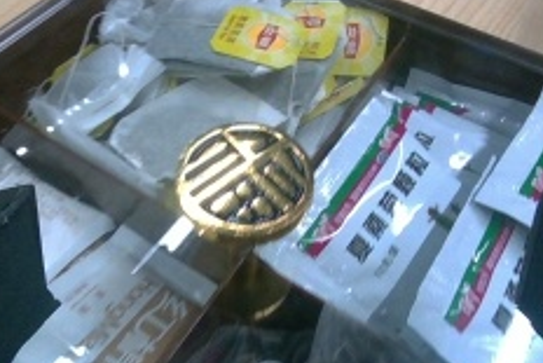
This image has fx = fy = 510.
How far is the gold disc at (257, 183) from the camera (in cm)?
11.6
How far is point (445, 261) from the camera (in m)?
0.143
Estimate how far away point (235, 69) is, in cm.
18.5
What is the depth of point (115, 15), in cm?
22.2
